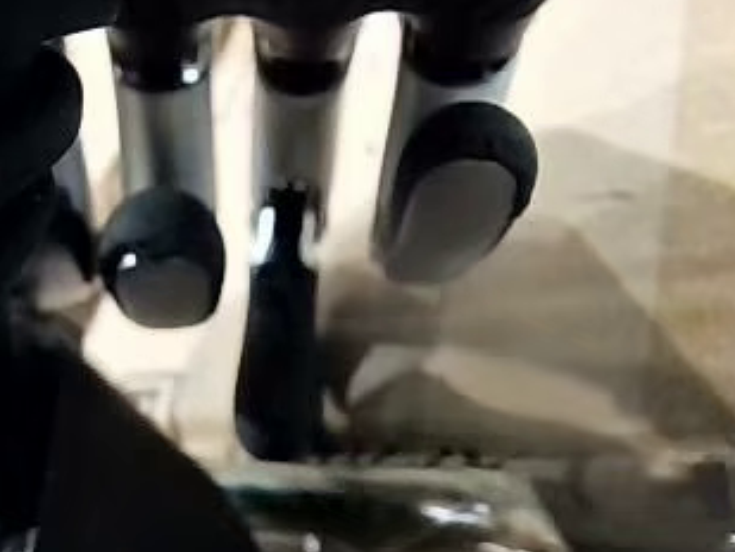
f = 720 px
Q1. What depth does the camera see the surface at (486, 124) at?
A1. The estimated depth of the surface at (486, 124) from the camera is 0.106 m.

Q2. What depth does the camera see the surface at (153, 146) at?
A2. The estimated depth of the surface at (153, 146) from the camera is 0.115 m.

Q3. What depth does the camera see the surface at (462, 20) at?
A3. The estimated depth of the surface at (462, 20) from the camera is 0.096 m.

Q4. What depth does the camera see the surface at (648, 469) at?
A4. The estimated depth of the surface at (648, 469) from the camera is 0.089 m.

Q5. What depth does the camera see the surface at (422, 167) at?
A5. The estimated depth of the surface at (422, 167) from the camera is 0.107 m.

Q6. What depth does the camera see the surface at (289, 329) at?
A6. The estimated depth of the surface at (289, 329) from the camera is 0.138 m.

